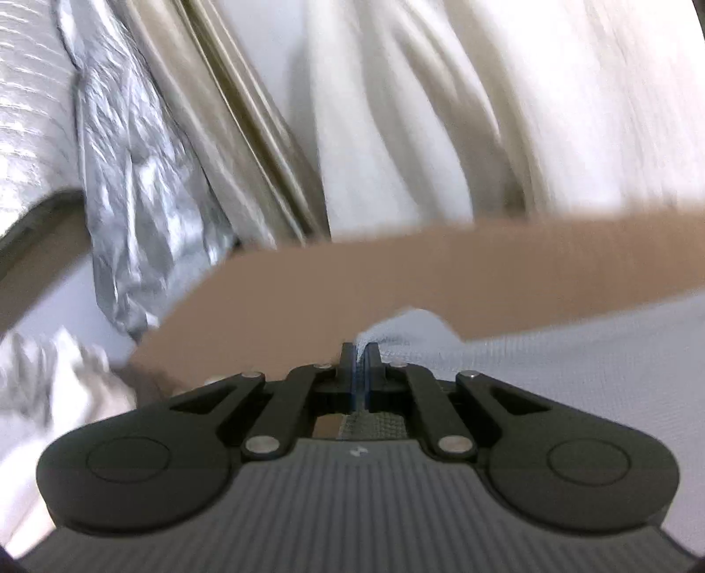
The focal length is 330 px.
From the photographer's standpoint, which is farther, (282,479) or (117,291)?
(117,291)

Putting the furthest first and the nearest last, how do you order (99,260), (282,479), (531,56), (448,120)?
(99,260)
(448,120)
(531,56)
(282,479)

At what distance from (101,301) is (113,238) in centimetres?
15.3

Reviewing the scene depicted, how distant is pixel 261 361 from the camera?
37.7 centimetres

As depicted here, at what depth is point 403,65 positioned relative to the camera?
0.41 meters

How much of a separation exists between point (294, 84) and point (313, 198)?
356 millimetres

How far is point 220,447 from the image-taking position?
0.202 feet

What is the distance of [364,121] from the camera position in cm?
50.8

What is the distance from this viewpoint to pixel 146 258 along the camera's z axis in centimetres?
66.6

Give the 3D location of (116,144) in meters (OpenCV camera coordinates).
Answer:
(-0.578, -0.340, 0.577)

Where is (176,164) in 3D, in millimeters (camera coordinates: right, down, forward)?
(-442, -299, 680)

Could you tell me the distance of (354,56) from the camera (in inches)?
17.74

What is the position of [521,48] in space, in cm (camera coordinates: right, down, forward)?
(20.8, -30.0, 29.3)

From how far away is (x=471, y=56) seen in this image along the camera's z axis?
336 mm

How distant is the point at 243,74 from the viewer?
0.73 m

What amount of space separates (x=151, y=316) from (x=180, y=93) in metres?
0.55

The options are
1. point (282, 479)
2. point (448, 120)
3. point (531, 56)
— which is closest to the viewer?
point (282, 479)

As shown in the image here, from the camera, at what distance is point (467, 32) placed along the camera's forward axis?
12.44 inches

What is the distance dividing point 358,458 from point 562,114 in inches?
17.68

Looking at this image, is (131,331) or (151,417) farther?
(131,331)

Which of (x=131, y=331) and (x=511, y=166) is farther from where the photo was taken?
(x=131, y=331)

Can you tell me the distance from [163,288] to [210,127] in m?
0.42

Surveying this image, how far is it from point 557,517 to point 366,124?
56.7cm
